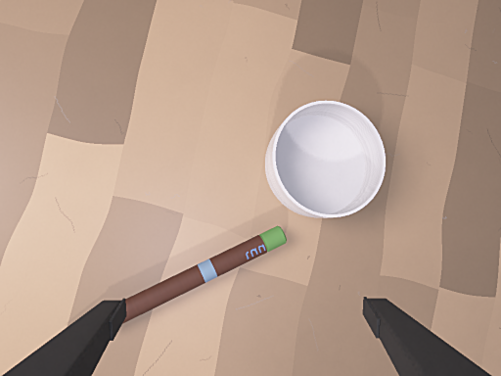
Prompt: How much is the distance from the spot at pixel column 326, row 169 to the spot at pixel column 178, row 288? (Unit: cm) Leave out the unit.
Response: 12.2

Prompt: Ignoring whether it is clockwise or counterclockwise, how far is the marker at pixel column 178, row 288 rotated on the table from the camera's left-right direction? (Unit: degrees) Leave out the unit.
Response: 25

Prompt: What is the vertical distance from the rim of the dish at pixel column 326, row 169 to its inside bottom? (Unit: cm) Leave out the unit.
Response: 2.4

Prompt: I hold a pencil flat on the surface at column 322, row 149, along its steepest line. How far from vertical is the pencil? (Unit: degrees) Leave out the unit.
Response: 90

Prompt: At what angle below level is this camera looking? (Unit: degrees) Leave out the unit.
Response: 78

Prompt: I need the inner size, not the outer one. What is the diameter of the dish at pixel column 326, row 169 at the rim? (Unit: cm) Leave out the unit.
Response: 6.9

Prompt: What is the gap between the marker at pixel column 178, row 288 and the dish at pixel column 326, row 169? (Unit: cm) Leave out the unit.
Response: 1.4

